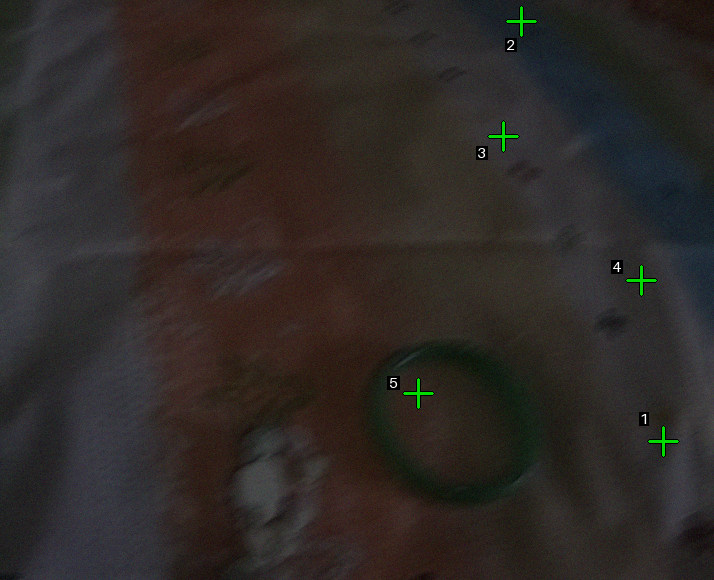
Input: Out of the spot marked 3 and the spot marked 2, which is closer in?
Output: spot marked 3
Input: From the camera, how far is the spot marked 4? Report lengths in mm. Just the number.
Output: 357
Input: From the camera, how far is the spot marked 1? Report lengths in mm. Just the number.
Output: 283
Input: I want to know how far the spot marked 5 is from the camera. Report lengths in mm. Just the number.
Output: 266
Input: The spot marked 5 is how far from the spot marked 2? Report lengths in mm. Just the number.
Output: 489
